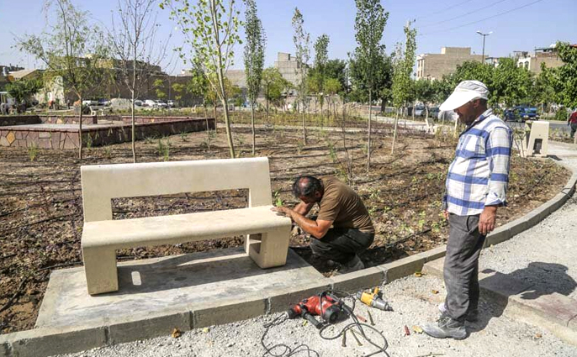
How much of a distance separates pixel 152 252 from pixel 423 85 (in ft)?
160

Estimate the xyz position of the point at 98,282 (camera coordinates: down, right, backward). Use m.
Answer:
(0.82, -1.49, -3.45)

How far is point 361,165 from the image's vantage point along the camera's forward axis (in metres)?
10.2

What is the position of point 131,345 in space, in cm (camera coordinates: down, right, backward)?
(116, -109, -304)

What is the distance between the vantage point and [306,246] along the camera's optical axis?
4867 millimetres

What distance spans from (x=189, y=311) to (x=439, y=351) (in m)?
1.79

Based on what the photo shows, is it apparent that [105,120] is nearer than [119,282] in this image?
No

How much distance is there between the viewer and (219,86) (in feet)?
21.3

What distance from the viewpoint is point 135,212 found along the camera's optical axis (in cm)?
577

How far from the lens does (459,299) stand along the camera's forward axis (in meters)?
3.14

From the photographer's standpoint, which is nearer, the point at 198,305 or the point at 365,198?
the point at 198,305

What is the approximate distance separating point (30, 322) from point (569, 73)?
18112 mm

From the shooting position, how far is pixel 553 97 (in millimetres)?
17016

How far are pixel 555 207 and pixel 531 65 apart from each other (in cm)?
6953

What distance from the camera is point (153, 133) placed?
16.1m

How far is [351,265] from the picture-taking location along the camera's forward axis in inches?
167

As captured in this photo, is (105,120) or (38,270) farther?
(105,120)

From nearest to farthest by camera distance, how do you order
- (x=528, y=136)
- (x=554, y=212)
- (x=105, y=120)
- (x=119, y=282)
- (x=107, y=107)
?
(x=119, y=282) < (x=554, y=212) < (x=528, y=136) < (x=105, y=120) < (x=107, y=107)

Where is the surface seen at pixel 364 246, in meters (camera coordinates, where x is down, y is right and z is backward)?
(0.64, 0.72, -4.15)

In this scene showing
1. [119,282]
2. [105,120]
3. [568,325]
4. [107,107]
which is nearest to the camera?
[568,325]

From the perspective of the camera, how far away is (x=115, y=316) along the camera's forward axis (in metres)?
3.14

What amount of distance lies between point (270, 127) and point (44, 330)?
19340 millimetres

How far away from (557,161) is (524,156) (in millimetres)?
826
